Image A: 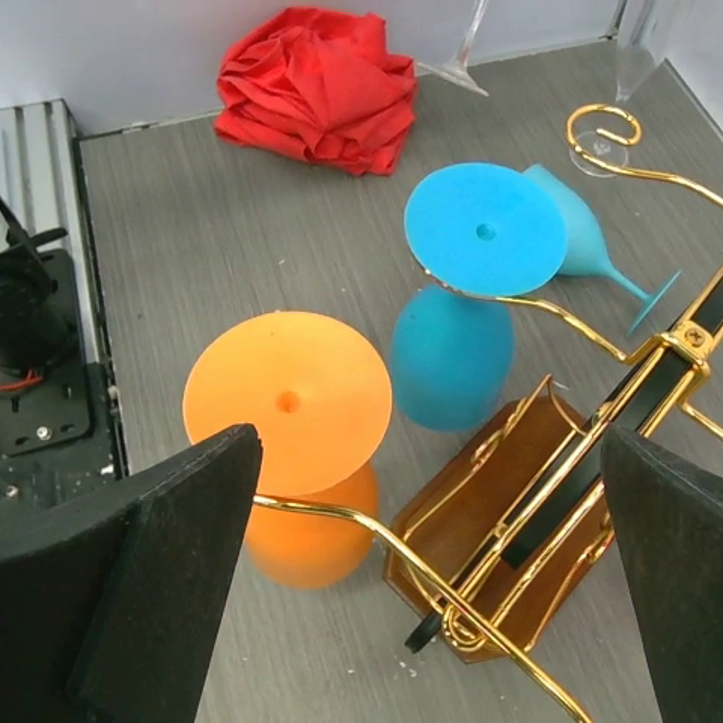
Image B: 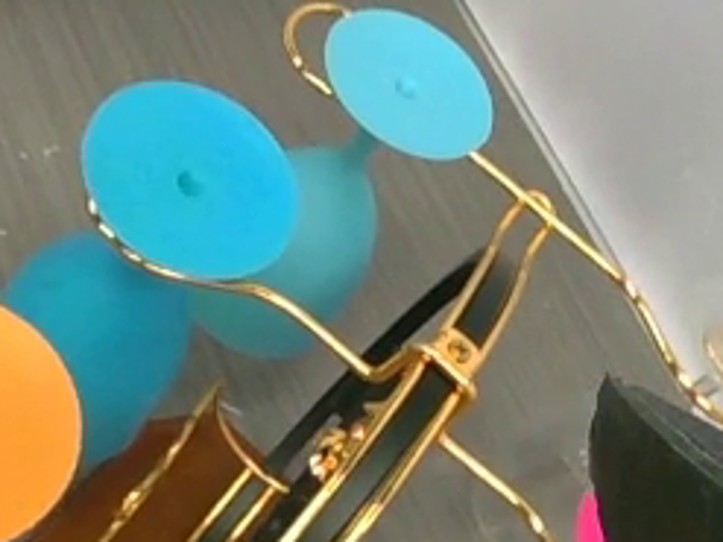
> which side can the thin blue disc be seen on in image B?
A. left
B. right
A.
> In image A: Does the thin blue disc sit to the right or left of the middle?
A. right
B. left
A.
